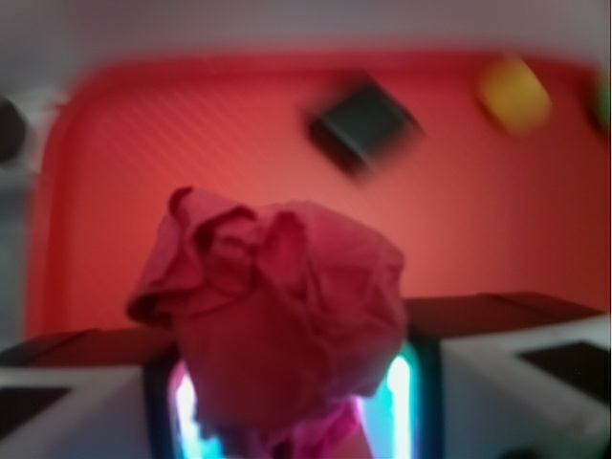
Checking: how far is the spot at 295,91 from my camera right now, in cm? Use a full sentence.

From the viewpoint of this photo, the spot at 295,91 is 19.6 cm away.

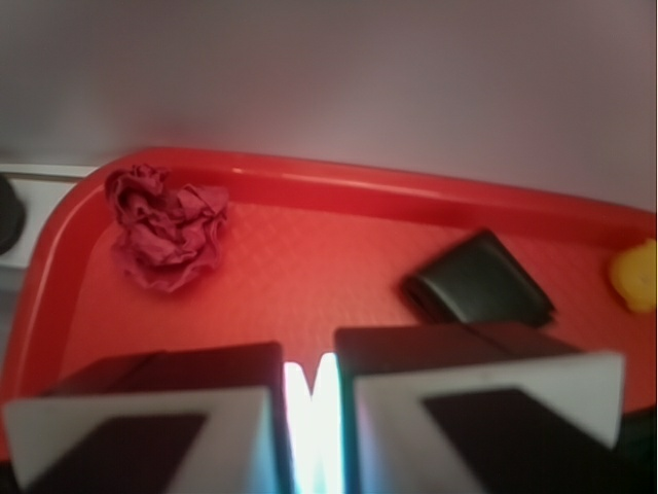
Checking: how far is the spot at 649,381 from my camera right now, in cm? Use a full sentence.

From the viewpoint of this photo, the spot at 649,381 is 14.6 cm away.

